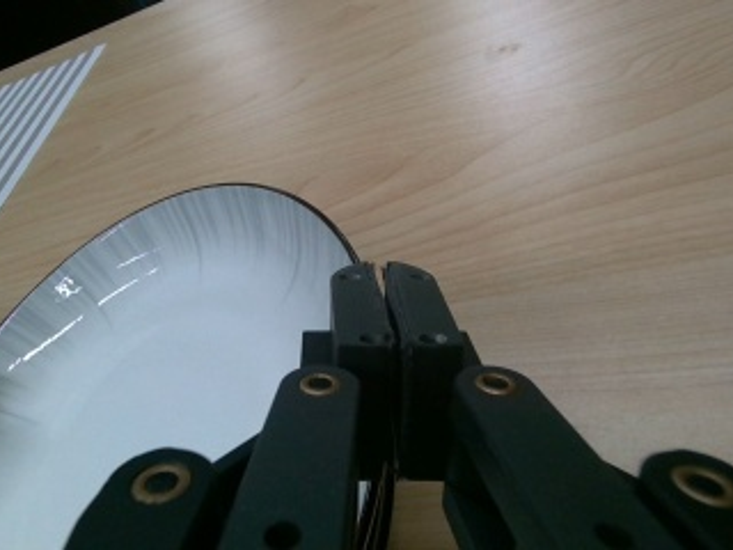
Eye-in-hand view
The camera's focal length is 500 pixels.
- Camera distance of the plate at x=163, y=333 (centimetres)?
- 19.5 centimeters
- Camera distance of the spot at pixel x=447, y=292 (centimetres)?
- 18.5 centimeters
- Camera distance of the spot at pixel x=686, y=457 (centimetres)?
- 6.1 centimeters
